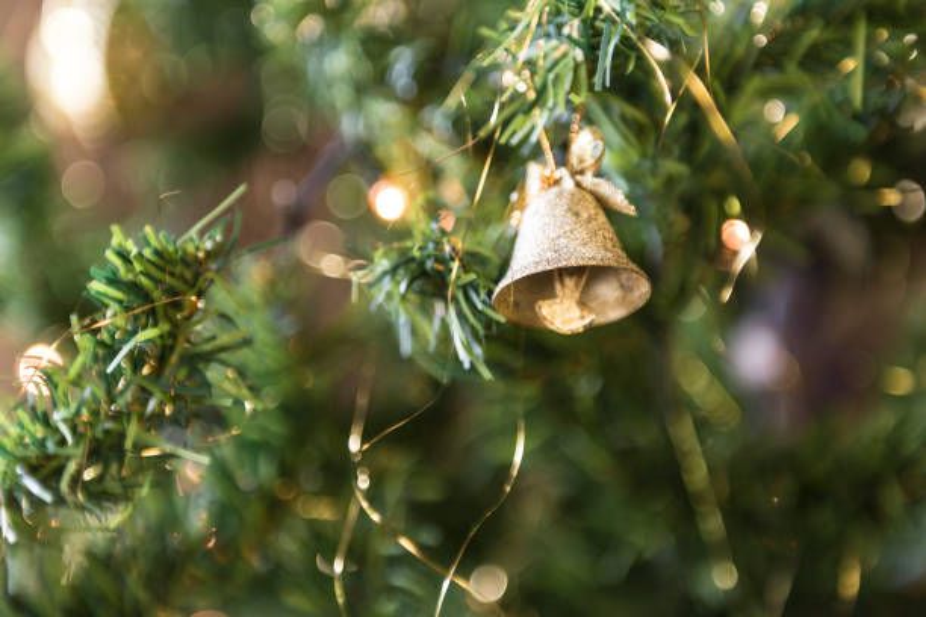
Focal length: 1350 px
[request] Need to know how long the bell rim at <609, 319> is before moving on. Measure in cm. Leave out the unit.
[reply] 3.5
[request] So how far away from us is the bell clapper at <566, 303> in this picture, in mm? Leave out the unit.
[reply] 302
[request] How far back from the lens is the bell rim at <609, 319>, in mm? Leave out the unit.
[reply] 313
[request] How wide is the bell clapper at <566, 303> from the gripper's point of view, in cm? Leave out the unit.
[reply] 1.5
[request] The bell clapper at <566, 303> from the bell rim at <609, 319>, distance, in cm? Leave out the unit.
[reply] 1.6
